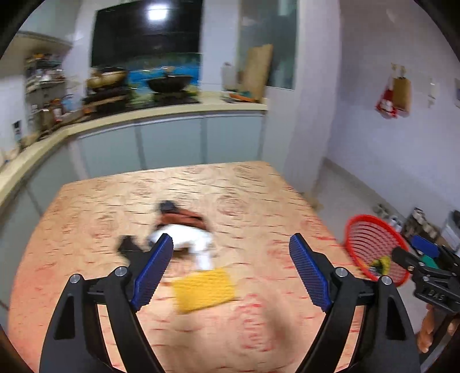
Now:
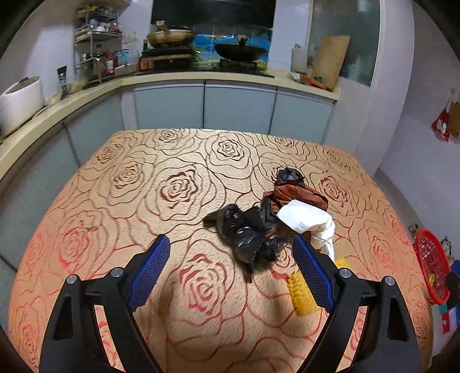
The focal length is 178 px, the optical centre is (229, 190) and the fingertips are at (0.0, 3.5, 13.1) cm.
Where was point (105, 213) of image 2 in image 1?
[58, 253]
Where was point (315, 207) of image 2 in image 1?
[190, 227]
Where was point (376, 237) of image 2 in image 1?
[275, 240]
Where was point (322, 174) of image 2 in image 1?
[222, 192]
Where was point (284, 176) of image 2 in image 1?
[163, 207]
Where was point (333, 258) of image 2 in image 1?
[210, 268]
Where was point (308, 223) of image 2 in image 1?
[176, 242]
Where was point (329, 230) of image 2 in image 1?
[198, 244]
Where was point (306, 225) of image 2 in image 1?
[177, 244]
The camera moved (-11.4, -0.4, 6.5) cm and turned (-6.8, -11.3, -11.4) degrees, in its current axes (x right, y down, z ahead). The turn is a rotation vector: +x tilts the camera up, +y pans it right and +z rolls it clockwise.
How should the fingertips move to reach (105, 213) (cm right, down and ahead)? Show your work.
Match in image 1: (58, 253)
Lens distortion: too large to triangulate
Estimated depth ≈ 19.8 cm
Right of the camera ≈ -17.0 cm
Down from the camera ≈ 3.2 cm
From the fingertips = (right, down, depth) - fingertips = (-17.0, 3.2, 19.8) - (0.0, 3.5, 13.1) = (-17.0, -0.3, 6.7) cm
Would the fingertips close on that exact spot? no
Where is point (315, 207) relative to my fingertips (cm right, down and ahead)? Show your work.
Match in image 1: (190, 227)
Lens distortion: too large to triangulate
Estimated depth ≈ 18.5 cm
Right of the camera ≈ 9.7 cm
Down from the camera ≈ 1.9 cm
From the fingertips = (right, down, depth) - fingertips = (9.7, 1.9, 18.5) - (0.0, 3.5, 13.1) = (9.7, -1.6, 5.4) cm
Would the fingertips close on that exact spot? no
